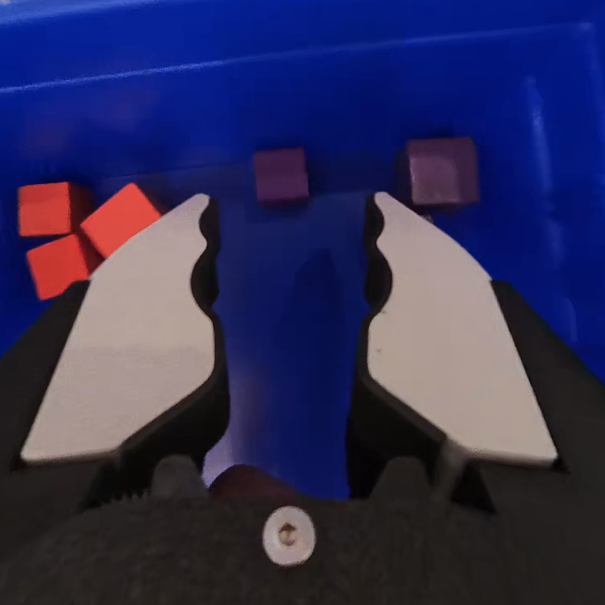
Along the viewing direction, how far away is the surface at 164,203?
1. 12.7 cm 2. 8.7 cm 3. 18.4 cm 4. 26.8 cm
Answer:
3
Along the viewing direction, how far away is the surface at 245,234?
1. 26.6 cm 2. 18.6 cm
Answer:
2
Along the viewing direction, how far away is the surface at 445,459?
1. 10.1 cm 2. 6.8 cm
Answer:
2
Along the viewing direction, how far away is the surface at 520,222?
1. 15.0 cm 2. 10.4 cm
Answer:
1
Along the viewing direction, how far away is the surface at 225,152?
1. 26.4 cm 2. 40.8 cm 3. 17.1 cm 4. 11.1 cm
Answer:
3
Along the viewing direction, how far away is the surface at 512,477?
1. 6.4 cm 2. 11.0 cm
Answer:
1
